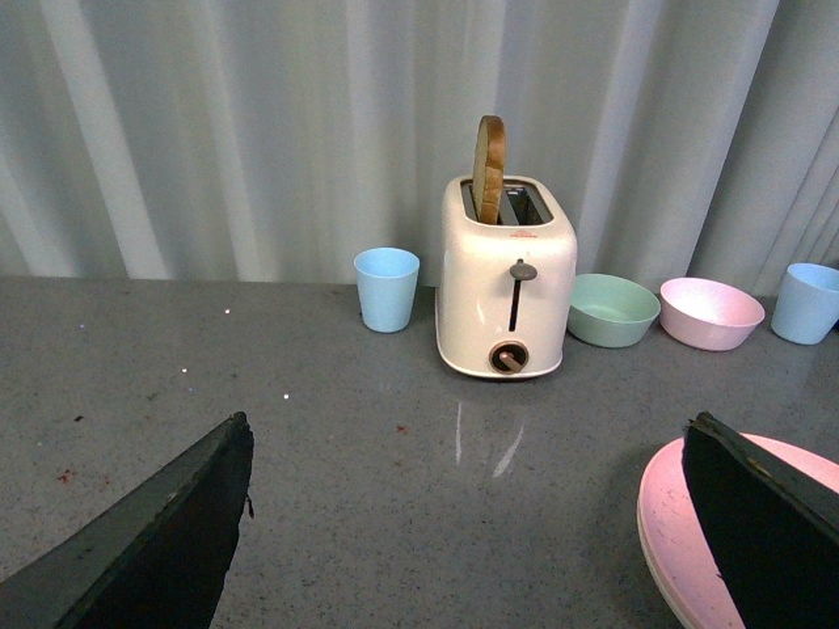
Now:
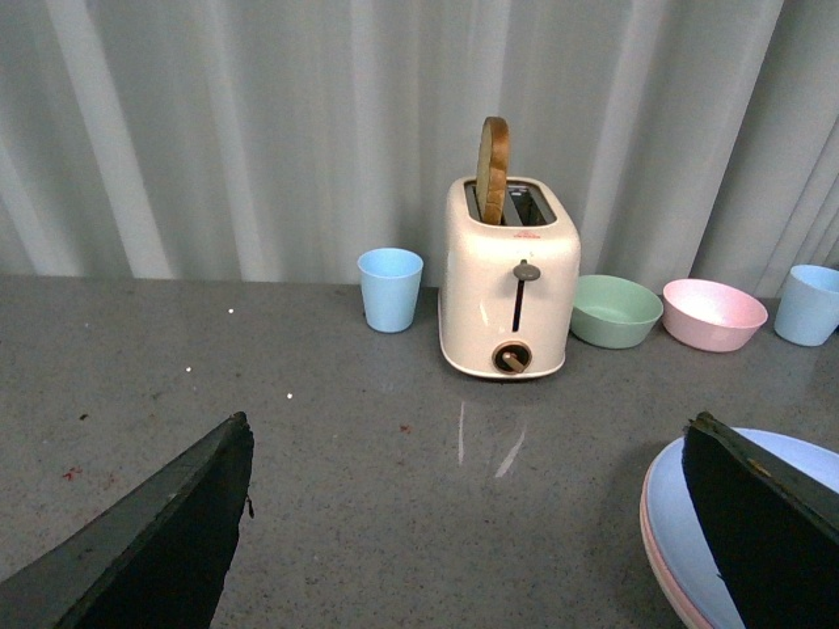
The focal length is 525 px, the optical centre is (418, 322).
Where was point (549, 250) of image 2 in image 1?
[546, 250]
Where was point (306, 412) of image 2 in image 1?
[302, 412]
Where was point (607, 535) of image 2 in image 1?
[604, 535]
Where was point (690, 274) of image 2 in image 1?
[687, 273]
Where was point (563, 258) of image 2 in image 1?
[559, 257]
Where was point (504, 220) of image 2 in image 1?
[500, 220]
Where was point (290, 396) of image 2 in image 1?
[286, 397]
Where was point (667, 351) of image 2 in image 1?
[665, 350]
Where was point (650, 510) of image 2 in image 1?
[647, 510]
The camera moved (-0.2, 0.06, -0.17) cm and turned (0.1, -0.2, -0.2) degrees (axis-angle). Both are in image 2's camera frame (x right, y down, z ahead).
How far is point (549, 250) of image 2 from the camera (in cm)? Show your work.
Match in image 1: (546, 250)
Lens distortion: small
Without the rotation = (546, 250) rotated by (-0.1, 0.2, 0.2) degrees = (548, 251)
Shift in x = 548 − 549 = -1 px, too small to triangulate
Depth by eye ≈ 47.8 cm
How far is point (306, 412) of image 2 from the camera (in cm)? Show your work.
Match in image 1: (302, 412)
Lens distortion: small
Without the rotation = (302, 412) rotated by (-0.1, 0.2, 0.2) degrees = (304, 412)
Shift in x = 304 − 306 = -2 px, too small to triangulate
Depth by eye ≈ 51.5 cm
